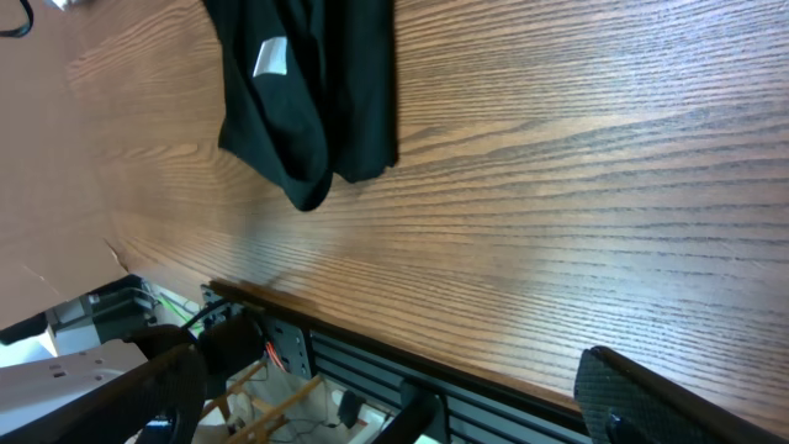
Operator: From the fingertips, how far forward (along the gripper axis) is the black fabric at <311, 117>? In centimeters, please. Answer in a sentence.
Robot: The along-axis distance from the fingertips to the black fabric at <311, 117> works out to 25.3 cm.
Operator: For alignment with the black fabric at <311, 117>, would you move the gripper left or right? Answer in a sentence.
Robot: To reach the black fabric at <311, 117>, the hand has to go left.
